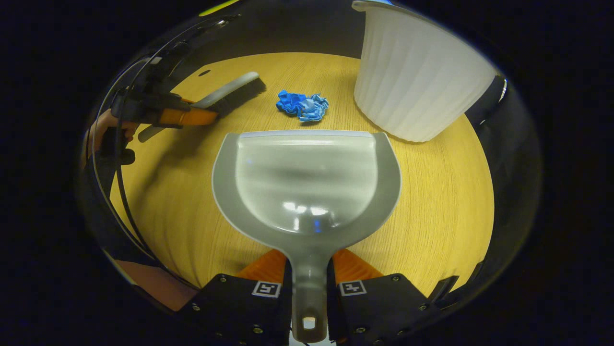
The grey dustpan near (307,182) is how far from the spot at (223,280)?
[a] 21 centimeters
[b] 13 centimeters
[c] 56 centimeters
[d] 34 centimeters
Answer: [b]
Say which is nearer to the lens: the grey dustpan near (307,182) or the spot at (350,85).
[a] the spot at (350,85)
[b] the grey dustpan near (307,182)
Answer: [b]
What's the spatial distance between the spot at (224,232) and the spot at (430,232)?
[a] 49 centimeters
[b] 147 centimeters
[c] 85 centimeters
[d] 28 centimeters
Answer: [d]
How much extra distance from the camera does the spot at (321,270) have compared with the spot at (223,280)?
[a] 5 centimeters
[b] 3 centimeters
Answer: [b]
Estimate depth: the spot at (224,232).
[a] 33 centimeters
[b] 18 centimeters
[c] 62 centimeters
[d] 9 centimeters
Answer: [b]
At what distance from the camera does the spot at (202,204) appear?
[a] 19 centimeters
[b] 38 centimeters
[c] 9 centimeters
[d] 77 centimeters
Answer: [a]
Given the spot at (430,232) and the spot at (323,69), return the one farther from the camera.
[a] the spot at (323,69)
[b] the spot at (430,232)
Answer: [a]
